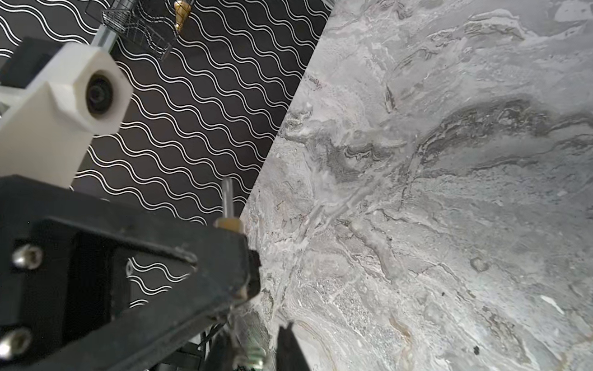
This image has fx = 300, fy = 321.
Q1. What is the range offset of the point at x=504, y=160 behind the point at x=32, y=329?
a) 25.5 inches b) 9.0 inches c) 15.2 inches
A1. b

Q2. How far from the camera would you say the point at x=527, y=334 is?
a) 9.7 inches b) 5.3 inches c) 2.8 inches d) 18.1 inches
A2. a

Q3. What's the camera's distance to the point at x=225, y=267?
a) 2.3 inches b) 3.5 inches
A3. b

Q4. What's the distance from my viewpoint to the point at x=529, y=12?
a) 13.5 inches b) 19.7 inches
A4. a

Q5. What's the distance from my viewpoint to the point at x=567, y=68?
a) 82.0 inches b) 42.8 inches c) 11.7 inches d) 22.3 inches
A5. c

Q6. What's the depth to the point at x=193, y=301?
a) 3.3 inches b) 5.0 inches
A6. a

